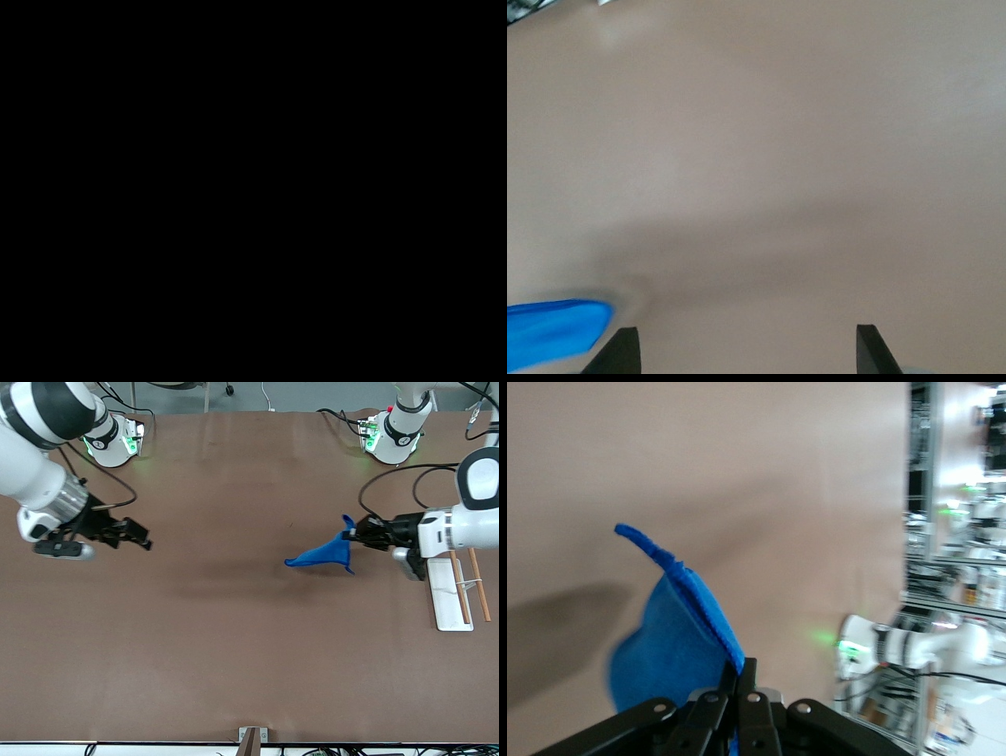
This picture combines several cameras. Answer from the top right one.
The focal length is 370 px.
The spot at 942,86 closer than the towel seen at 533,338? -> Yes.
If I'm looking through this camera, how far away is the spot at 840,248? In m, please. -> 0.501 meters.
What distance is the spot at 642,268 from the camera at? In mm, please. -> 624 millimeters.
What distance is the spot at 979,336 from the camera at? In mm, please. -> 449 millimeters.
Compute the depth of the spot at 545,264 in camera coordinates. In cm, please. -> 70.0 centimeters.
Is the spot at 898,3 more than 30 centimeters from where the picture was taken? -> Yes.
